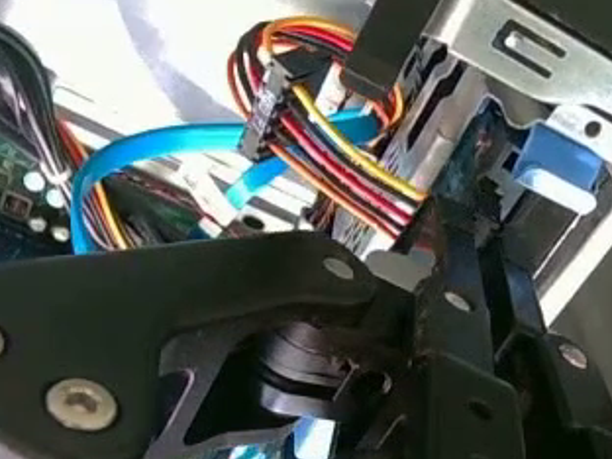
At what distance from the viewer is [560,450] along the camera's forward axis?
0.101 metres

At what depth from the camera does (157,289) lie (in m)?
0.093

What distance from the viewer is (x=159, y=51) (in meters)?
0.311

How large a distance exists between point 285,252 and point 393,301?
0.061 feet

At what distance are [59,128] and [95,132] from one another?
0.255 ft

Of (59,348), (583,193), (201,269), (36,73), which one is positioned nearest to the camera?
(59,348)

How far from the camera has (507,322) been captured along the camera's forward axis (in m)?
0.127

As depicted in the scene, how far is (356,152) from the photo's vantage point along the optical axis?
159mm

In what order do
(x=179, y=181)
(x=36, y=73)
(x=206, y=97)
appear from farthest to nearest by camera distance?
(x=206, y=97) > (x=179, y=181) > (x=36, y=73)

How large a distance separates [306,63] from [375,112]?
2.10 inches

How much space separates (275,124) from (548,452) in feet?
0.280

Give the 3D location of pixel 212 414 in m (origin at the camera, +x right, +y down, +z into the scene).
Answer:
(-0.012, 0.025, 0.104)

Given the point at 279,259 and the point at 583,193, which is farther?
the point at 583,193

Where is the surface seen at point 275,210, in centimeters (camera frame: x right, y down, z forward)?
(-1.2, -0.7, 32.8)

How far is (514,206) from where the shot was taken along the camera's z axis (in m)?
0.158

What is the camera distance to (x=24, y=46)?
250mm

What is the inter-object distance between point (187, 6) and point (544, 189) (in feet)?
0.630

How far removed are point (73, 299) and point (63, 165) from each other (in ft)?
0.576

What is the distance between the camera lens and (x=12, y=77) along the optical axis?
23.5 centimetres

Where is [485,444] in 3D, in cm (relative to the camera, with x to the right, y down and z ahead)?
(2.0, 2.4, 8.3)

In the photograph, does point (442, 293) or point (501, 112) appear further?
point (501, 112)

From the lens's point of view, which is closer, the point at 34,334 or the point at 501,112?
the point at 34,334

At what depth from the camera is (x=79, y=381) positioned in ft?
0.247
